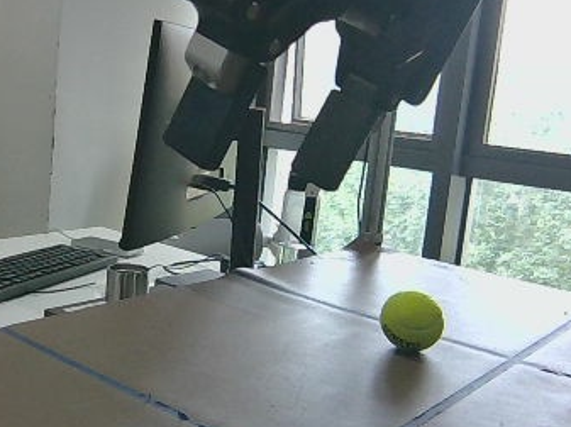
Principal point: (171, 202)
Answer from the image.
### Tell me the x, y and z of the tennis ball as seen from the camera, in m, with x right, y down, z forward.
(0.257, 0.124, 0.848)

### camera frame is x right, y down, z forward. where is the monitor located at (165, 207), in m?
(-0.010, 0.007, 1.170)

